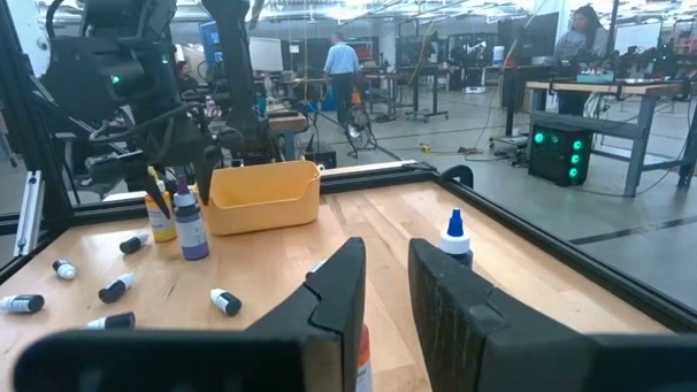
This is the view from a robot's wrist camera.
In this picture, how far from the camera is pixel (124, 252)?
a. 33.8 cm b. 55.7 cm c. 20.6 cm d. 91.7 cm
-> b
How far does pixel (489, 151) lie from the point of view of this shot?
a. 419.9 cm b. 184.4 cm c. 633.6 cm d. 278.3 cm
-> a
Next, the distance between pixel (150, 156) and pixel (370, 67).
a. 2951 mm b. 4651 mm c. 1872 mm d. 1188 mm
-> b
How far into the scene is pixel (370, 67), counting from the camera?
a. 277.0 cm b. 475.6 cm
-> b
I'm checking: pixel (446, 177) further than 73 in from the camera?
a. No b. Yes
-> a
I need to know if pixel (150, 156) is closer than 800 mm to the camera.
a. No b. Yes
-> b
